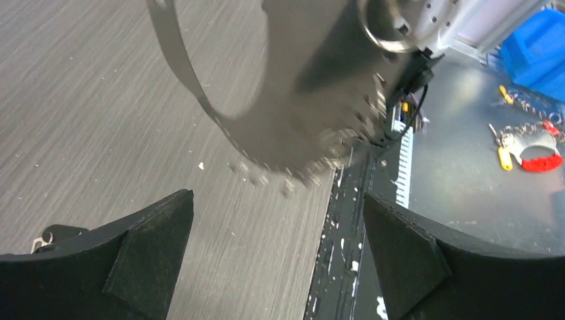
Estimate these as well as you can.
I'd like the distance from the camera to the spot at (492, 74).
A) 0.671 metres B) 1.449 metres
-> A) 0.671 metres
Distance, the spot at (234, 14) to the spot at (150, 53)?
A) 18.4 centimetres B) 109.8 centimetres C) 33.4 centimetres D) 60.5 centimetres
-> A) 18.4 centimetres
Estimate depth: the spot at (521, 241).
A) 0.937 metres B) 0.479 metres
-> B) 0.479 metres
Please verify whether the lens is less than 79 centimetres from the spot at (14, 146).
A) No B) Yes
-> B) Yes
